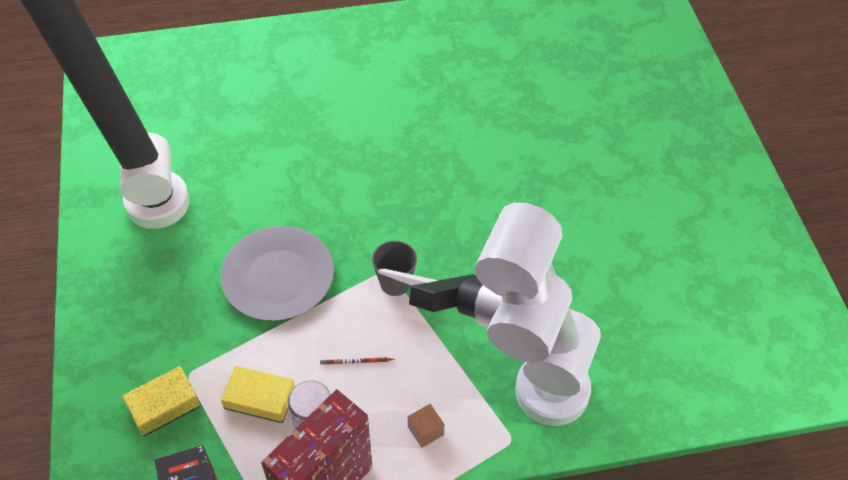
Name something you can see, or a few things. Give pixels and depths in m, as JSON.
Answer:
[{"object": "pen", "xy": [355, 360], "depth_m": 1.614}, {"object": "sponge", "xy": [257, 394], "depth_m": 1.550}]

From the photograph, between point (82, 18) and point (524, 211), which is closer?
point (524, 211)

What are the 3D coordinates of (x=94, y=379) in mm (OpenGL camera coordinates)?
(-545, -231, -1601)

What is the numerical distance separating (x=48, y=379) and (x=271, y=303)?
0.95m

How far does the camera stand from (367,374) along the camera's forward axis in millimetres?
1608

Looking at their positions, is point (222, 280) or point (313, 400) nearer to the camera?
point (313, 400)

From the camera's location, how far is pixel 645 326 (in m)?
1.67

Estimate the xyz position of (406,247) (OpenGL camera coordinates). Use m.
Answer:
(-0.030, -0.013, -1.672)

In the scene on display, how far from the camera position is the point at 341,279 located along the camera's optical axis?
5.638 feet

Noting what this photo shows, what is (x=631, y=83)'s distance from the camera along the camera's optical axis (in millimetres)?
2003

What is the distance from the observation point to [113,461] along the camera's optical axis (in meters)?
1.52

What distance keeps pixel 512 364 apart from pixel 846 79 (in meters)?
1.88

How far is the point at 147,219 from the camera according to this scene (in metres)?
1.75

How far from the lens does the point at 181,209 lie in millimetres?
1778

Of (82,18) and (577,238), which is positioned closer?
(82,18)

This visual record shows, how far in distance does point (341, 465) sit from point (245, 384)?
256mm

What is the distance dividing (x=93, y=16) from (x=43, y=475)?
5.055 feet

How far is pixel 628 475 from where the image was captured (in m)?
2.21
